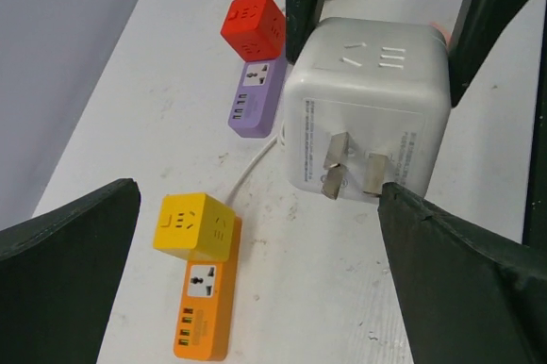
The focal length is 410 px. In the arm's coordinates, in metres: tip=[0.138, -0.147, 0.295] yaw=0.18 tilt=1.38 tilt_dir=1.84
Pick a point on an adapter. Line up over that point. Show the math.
Adapter: pixel (366, 86)
Going straight down, the gripper lands at: (397, 291)
Offset right in the image ≈ 0.044 m (measured in the arm's xy plane; from this camera angle, the point appears left of the landing spot)
Offset up in the image ≈ 0.025 m
Image right, in the arm's axes = (cos(yaw), sin(yaw)) = (cos(0.18), sin(0.18)) = (0.984, 0.179)
Image up, in the arm's axes = (-sin(yaw), cos(yaw)) = (-0.179, 0.984)
Move = offset right × image right + offset up × image up = 0.044 × (0.984, 0.179) + 0.025 × (-0.179, 0.984) = (0.039, 0.032) m
New position = tip + move = (0.138, -0.147) + (0.039, 0.032) = (0.177, -0.115) m
Length of the move = √(0.039² + 0.032²) = 0.050 m
Lined up to begin with (within 0.02 m)? 0.050 ≥ 0.02, so no
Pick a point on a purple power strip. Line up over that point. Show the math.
Purple power strip: pixel (255, 104)
Going straight down, the gripper lands at: (397, 291)
Offset right in the image ≈ -0.146 m
Offset up in the image ≈ 0.231 m
Image right, in the arm's axes = (cos(yaw), sin(yaw)) = (cos(0.18), sin(0.18)) = (0.984, 0.179)
Image up, in the arm's axes = (-sin(yaw), cos(yaw)) = (-0.179, 0.984)
Move = offset right × image right + offset up × image up = -0.146 × (0.984, 0.179) + 0.231 × (-0.179, 0.984) = (-0.185, 0.201) m
New position = tip + move = (0.138, -0.147) + (-0.185, 0.201) = (-0.047, 0.054) m
Length of the move = √((-0.185)² + 0.201²) = 0.273 m
Lined up to begin with (within 0.02 m)? 0.273 ≥ 0.02, so no
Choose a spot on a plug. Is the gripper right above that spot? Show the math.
Plug: pixel (197, 220)
Going straight down, the gripper lands at: (397, 291)
Offset right in the image ≈ -0.174 m
Offset up in the image ≈ 0.065 m
Image right, in the arm's axes = (cos(yaw), sin(yaw)) = (cos(0.18), sin(0.18)) = (0.984, 0.179)
Image up, in the arm's axes = (-sin(yaw), cos(yaw)) = (-0.179, 0.984)
Move = offset right × image right + offset up × image up = -0.174 × (0.984, 0.179) + 0.065 × (-0.179, 0.984) = (-0.183, 0.033) m
New position = tip + move = (0.138, -0.147) + (-0.183, 0.033) = (-0.045, -0.114) m
Length of the move = √((-0.183)² + 0.033²) = 0.186 m
Lined up (within 0.02 m)? 0.186 ≥ 0.02, so no
